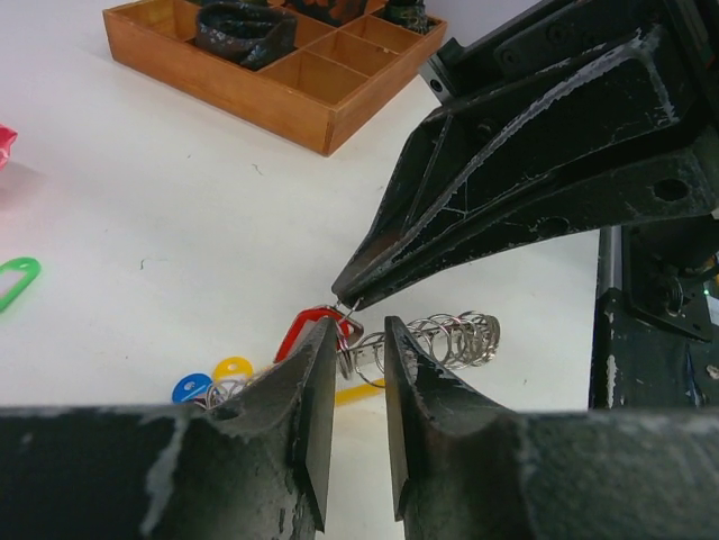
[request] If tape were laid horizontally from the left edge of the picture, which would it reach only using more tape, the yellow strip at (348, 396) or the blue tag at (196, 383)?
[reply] the yellow strip
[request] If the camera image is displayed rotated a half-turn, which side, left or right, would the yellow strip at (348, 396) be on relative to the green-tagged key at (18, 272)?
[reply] left
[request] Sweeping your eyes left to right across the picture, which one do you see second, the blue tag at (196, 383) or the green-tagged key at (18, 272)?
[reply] the blue tag
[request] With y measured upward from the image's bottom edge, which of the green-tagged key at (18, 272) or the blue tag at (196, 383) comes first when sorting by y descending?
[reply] the green-tagged key
